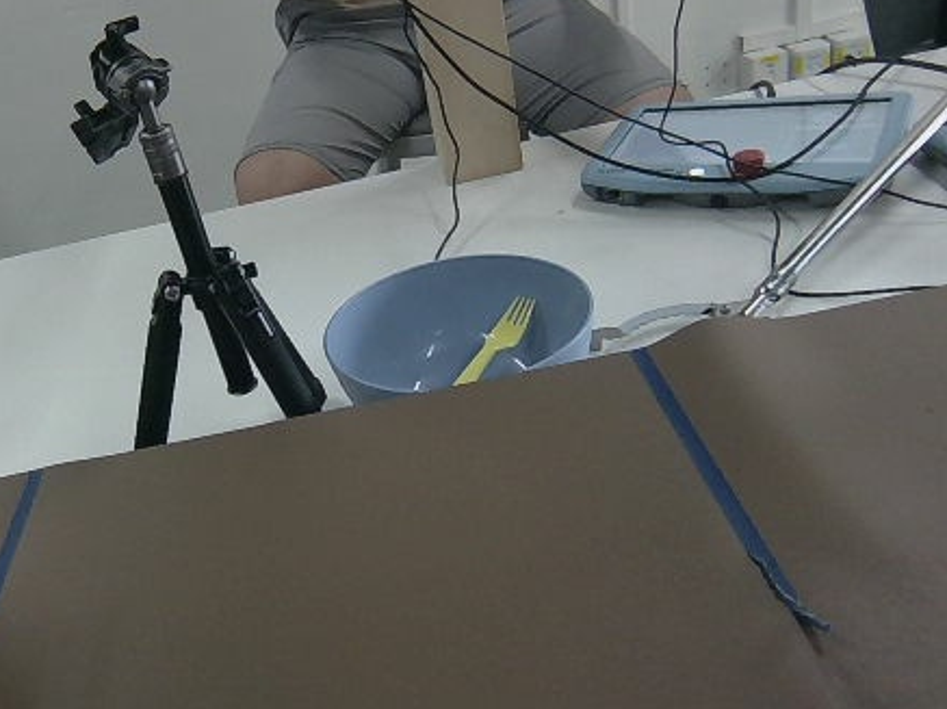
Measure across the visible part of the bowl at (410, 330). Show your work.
True size ≈ 19.4 cm
Opposite edges: (326, 346), (590, 295)
Apparent size = sqrt((590 - 326)^2 + (346 - 295)^2) = 269 px
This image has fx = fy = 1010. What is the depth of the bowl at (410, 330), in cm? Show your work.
Distance from the camera = focal length * true size / apparent size = 1010 * 19.4 / 269 = 72.8 cm
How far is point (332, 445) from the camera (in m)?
0.62
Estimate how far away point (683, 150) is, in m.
1.05
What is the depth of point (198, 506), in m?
0.60
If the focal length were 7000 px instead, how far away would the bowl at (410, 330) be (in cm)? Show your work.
Distance from the camera = focal length * true size / apparent size = 7000 * 19.4 / 269 = 504.8 cm
